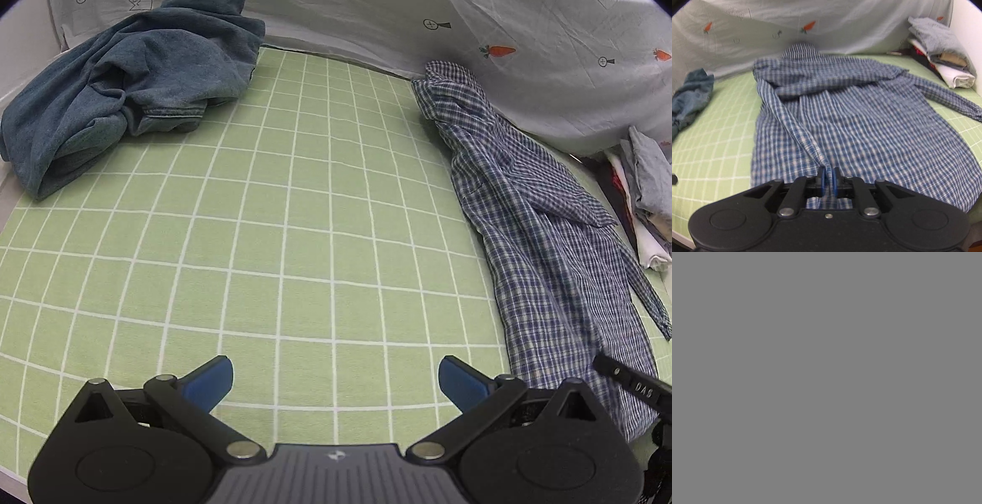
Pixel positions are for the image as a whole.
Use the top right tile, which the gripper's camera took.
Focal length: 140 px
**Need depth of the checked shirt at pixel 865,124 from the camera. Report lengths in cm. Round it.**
27

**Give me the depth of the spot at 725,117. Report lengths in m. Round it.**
0.33

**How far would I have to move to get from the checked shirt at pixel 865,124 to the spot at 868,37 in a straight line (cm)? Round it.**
50

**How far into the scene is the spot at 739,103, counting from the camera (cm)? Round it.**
36

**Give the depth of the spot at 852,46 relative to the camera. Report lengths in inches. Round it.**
22

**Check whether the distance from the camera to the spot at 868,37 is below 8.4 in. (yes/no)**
no

